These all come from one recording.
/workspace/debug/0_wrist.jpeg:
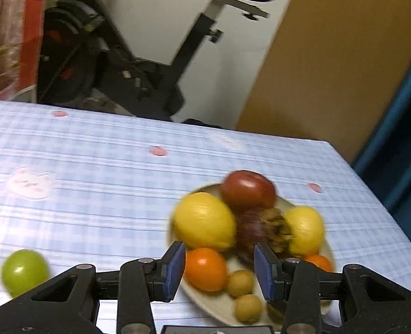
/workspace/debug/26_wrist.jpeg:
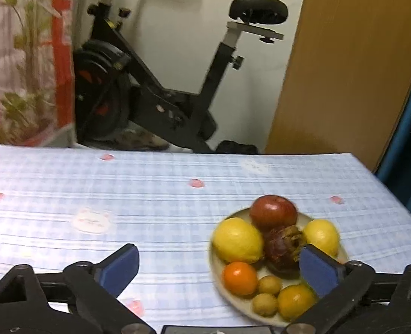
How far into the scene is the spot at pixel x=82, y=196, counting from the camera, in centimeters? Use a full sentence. The estimated depth of the spot at pixel x=82, y=196 from the camera is 40.4 cm.
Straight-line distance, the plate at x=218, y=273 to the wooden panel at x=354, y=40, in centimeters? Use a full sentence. Going straight from the plate at x=218, y=273 to the wooden panel at x=354, y=40 covers 57.3 cm.
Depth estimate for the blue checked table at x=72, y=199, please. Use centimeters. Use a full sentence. The blue checked table at x=72, y=199 lies at roughly 39.5 cm from the camera.
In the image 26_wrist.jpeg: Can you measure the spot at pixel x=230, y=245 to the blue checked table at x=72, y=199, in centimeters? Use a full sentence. The actual distance between the spot at pixel x=230, y=245 and the blue checked table at x=72, y=199 is close to 24.8 cm.
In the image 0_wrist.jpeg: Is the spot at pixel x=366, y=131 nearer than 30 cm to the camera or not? no
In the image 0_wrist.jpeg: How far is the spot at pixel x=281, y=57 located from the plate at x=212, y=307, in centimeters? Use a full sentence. A string stretched from the spot at pixel x=281, y=57 to the plate at x=212, y=307 would measure 53.1 cm.
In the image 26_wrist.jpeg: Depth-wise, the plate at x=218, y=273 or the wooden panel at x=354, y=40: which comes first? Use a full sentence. Between the wooden panel at x=354, y=40 and the plate at x=218, y=273, the nearer to the camera turns out to be the plate.
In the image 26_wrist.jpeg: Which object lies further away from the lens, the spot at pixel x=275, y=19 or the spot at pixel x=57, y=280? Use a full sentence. When the spot at pixel x=275, y=19 and the spot at pixel x=57, y=280 are compared by camera distance, the farther is the spot at pixel x=275, y=19.
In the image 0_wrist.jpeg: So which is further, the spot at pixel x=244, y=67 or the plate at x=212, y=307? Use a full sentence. Of the spot at pixel x=244, y=67 and the plate at x=212, y=307, the one with the larger depth is the spot at pixel x=244, y=67.
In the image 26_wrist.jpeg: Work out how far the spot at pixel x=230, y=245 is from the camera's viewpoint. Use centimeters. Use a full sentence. The picture puts the spot at pixel x=230, y=245 at a depth of 32.2 cm.
